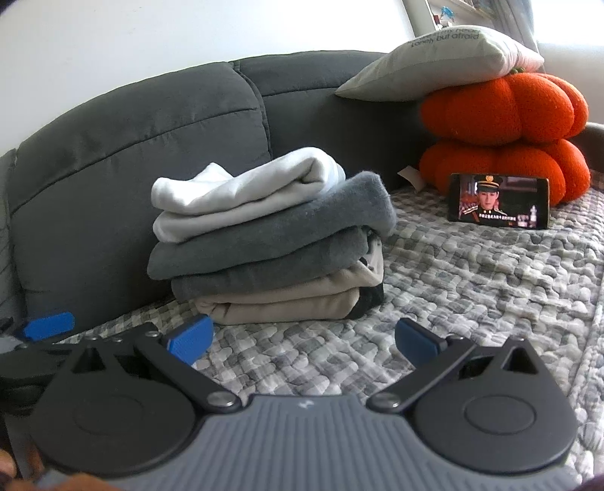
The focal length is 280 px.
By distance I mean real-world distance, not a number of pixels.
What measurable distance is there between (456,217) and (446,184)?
0.253ft

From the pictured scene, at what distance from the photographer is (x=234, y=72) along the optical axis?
51.6 centimetres

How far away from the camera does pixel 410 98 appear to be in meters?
0.473

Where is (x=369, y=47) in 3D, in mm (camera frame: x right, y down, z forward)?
(252, -771, 845)

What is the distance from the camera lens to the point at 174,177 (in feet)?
1.299

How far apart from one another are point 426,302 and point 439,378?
7.94 inches

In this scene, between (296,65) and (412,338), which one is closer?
(412,338)

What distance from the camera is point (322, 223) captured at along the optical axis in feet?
0.692

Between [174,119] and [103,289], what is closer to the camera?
[103,289]

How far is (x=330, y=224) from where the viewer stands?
0.211 metres

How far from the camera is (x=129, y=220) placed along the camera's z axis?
1.190 ft

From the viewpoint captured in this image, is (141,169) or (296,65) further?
(296,65)

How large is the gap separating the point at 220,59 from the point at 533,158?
765 millimetres

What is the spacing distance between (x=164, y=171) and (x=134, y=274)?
0.167 m

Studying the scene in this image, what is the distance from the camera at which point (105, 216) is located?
353 millimetres

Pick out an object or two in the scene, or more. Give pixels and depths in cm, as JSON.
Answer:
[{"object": "pale pillow", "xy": [441, 64], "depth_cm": 33.3}, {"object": "beige garment", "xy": [279, 306], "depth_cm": 27.4}, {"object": "phone", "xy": [498, 202], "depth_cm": 32.4}]

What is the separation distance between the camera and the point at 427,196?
0.487 metres

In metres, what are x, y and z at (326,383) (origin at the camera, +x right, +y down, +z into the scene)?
(0.017, 0.099, 0.192)
